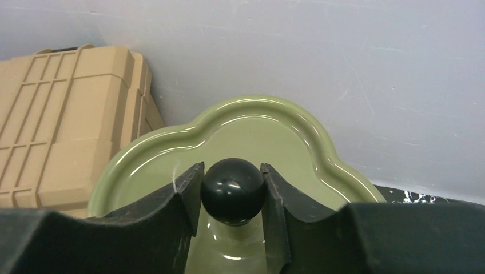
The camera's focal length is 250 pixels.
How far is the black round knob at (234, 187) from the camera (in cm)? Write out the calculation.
Real size: about 3.1 cm
Endpoints: (218, 220), (248, 161)
Size in pixels = sqrt((248 - 218)^2 + (220 - 161)^2) = 66 px
Distance = focal length * real size / size in pixels = 250 * 3.1 / 66 = 11.7 cm
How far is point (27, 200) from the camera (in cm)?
21.6
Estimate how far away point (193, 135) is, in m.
0.20
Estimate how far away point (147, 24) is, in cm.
30.8
